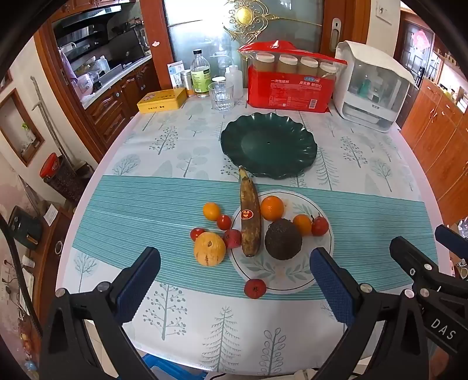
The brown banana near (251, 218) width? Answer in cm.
~3.4 cm.
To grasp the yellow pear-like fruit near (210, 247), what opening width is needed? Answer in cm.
~5.0 cm.
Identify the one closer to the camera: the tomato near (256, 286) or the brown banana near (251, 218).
The tomato.
